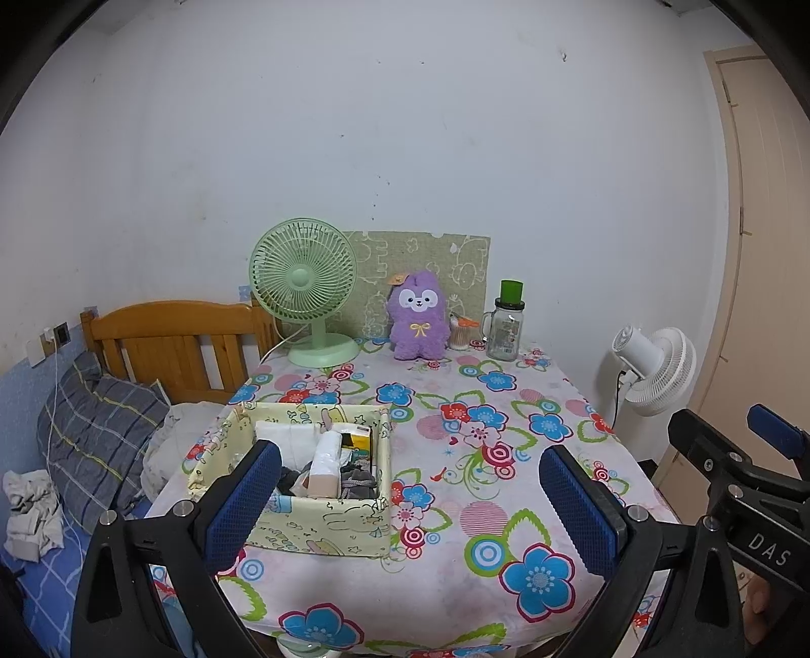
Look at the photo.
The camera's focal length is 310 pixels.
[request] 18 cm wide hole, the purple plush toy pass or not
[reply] yes
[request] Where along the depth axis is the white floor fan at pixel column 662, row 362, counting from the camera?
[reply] ~67.6 cm
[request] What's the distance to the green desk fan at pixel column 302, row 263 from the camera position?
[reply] ~54.2 cm
